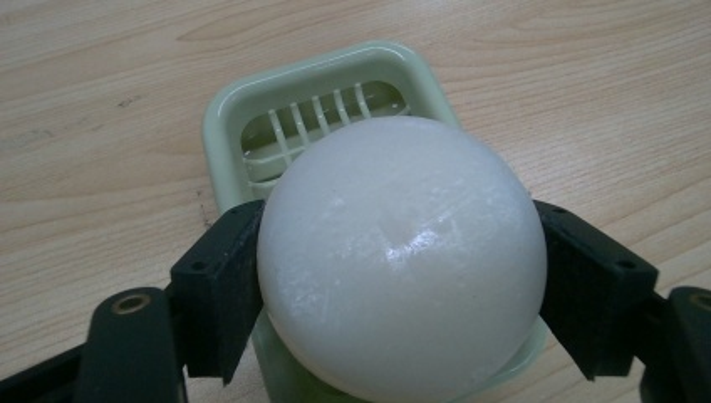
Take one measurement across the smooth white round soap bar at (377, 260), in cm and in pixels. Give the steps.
Physical size ≈ 5.9 cm
Edge pixels: (259, 260), (545, 260)
Apparent size = 545 - 259 = 286 px
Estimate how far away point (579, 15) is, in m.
0.180
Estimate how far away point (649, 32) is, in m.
0.177
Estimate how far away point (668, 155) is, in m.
0.157
